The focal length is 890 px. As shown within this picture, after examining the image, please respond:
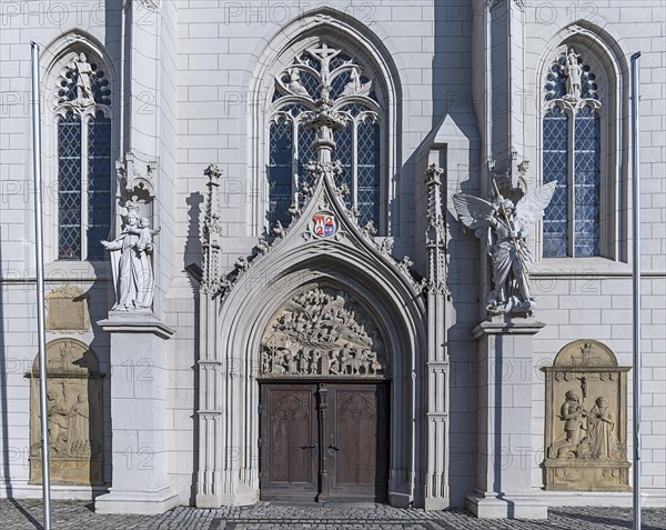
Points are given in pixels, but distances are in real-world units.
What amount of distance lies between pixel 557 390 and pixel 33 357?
349 inches

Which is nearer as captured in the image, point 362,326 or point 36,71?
point 36,71

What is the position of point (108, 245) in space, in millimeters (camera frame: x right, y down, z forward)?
(-3553, -316, 14016)

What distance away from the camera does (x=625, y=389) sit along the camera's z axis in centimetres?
1459

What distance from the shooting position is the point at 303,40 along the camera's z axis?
16.2 m

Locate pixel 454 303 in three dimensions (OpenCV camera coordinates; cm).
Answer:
(202, 64, 1472)

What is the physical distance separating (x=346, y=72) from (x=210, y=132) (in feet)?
9.02

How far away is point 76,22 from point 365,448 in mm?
8949

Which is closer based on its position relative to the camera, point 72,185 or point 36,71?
point 36,71

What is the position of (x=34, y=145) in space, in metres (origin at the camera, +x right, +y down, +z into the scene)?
(-4.37, -1.76, 12.99)

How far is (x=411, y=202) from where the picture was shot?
15539 mm

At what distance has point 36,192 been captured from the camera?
42.3ft

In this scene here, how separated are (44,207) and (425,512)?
839 cm

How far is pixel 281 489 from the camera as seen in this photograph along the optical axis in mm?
15156

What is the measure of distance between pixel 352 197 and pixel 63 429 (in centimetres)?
636

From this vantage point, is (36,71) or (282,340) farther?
(282,340)

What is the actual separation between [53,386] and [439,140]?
7668 mm

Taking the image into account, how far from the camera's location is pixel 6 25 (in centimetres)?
1566

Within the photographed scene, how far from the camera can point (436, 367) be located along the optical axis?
14547mm

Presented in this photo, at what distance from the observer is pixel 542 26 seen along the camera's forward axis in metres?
15.4

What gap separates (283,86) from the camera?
52.7 feet
